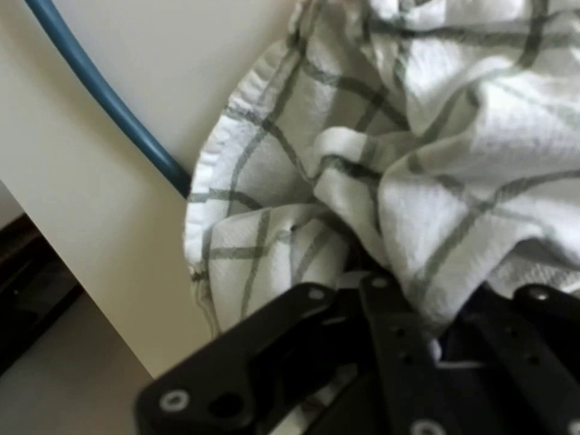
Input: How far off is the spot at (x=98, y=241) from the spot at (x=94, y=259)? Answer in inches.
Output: 0.7 inches.
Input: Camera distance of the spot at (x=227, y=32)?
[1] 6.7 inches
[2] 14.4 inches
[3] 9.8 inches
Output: 1
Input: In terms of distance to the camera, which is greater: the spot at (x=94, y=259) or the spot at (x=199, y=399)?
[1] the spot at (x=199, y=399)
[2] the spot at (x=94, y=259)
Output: 2
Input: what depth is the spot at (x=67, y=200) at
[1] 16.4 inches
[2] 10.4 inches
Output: 2
